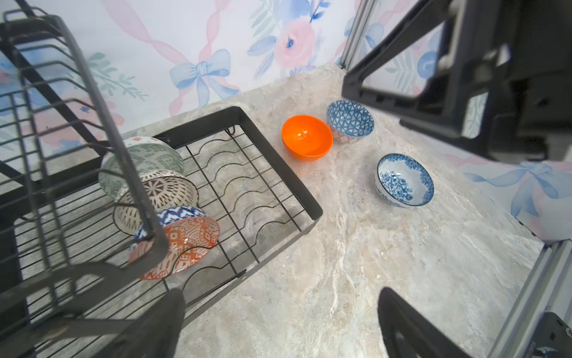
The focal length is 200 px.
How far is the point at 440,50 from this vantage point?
94mm

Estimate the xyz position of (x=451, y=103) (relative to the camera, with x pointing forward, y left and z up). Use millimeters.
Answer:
(84, -72, 32)

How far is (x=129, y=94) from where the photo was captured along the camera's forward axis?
414mm

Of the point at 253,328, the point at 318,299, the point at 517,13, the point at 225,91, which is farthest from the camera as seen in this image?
the point at 225,91

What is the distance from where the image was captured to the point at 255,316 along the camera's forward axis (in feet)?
1.014

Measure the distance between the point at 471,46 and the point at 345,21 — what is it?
2.247ft

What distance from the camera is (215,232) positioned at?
0.308 metres

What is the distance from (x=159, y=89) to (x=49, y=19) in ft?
0.843

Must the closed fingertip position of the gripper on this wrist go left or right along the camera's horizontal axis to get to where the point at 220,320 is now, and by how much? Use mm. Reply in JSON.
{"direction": "left", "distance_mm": 92}

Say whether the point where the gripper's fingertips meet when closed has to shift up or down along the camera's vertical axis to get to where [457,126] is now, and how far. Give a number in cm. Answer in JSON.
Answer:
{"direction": "up", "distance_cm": 7.4}

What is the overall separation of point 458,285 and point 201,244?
0.471 meters

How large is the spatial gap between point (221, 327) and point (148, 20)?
0.495 meters

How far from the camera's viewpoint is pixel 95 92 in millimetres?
162

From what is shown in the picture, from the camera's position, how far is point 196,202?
0.340 meters

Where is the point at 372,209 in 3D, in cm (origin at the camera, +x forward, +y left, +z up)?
(42.9, -19.5, -5.1)

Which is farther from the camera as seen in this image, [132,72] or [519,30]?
[132,72]

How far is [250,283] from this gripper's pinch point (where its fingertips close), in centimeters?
26.2

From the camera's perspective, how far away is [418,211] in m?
0.443

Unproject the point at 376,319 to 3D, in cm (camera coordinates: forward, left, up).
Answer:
(32.9, -15.6, -20.7)

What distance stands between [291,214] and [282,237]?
4.8cm

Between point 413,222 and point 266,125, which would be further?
point 266,125

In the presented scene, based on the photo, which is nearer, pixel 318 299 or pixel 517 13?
pixel 517 13

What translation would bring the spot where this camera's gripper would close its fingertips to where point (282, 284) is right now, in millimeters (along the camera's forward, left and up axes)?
(242, -2, -106)

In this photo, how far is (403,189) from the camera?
0.450m

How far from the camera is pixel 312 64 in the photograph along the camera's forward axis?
65.7 cm

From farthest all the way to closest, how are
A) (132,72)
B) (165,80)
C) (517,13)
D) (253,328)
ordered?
(165,80) > (132,72) > (253,328) > (517,13)

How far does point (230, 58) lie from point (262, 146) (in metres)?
0.239
